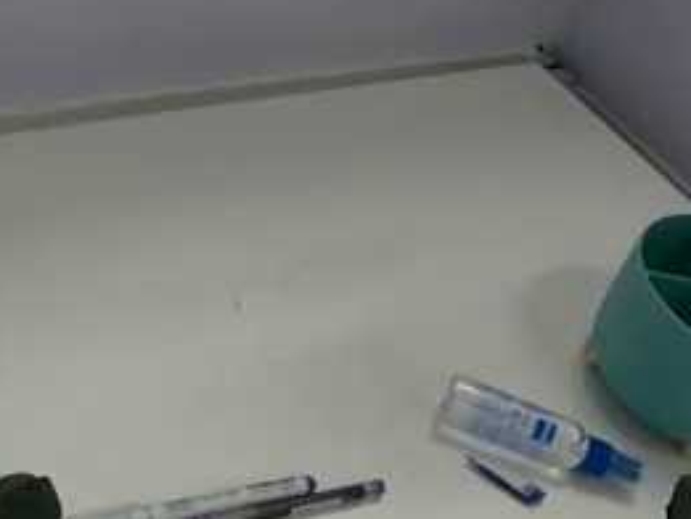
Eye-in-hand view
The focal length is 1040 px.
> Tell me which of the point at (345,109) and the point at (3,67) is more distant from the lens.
the point at (345,109)
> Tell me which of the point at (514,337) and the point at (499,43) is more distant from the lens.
the point at (499,43)
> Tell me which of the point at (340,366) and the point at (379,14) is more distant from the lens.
the point at (379,14)
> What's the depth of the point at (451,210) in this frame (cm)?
79 cm
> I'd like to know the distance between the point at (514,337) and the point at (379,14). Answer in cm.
35 cm
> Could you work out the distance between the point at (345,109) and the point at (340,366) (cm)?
29 cm
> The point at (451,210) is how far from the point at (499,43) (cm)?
30 cm
